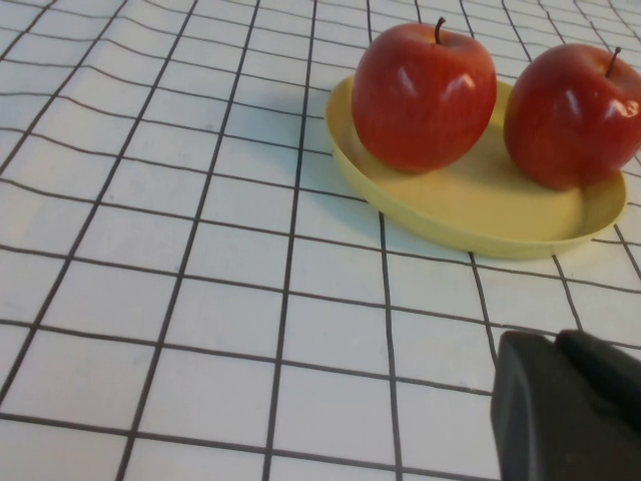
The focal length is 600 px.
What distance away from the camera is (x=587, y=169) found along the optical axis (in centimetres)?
34.7

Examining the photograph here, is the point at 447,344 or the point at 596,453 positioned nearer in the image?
the point at 596,453

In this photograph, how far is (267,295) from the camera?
275 millimetres

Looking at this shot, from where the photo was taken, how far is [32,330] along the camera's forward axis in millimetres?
241

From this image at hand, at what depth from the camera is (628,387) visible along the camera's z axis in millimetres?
88

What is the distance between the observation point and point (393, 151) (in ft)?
1.104

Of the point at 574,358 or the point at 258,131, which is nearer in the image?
the point at 574,358

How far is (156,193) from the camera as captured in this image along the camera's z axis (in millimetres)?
313

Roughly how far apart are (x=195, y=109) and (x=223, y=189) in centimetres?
8.1

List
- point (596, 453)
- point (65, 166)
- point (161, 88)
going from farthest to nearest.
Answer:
point (161, 88) > point (65, 166) > point (596, 453)

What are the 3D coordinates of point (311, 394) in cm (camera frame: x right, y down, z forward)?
(-0.2, 5.8, 24.0)

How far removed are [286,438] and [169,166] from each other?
172mm

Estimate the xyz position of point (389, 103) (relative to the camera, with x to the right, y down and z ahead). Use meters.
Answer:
(0.038, -0.076, 0.318)

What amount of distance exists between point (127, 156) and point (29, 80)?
0.096m

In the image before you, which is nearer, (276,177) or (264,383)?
(264,383)

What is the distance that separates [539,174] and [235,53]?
23.0cm

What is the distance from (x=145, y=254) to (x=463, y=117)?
0.175m

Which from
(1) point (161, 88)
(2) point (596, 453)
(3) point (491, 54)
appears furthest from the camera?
(3) point (491, 54)

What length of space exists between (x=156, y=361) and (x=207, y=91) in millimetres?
216

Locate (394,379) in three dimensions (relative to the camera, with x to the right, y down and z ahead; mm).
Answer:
(32, 55, 252)

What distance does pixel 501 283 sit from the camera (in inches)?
12.15

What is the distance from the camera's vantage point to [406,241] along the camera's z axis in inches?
12.60

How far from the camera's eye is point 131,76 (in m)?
0.394
